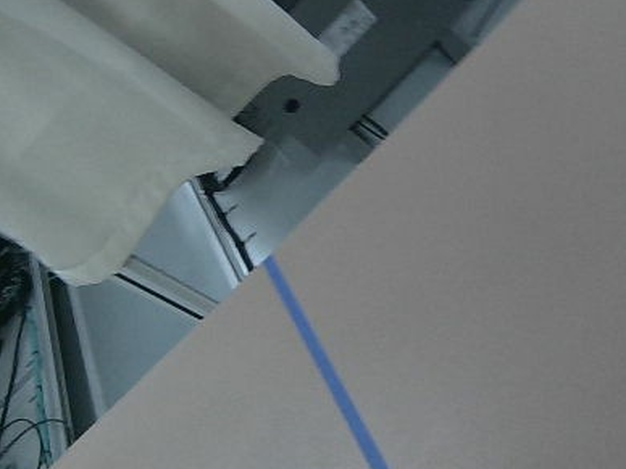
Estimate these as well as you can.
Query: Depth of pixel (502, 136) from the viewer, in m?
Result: Roughly 0.505 metres from the viewpoint.
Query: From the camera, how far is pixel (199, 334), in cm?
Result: Approximately 60.8 centimetres.
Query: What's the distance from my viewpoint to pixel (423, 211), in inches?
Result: It's roughly 20.5 inches from the lens.
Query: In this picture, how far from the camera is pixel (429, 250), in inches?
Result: Estimated at 19.8 inches.
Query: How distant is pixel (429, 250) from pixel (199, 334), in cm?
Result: Straight line: 21.2 centimetres.
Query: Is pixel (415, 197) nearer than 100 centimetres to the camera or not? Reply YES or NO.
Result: YES.
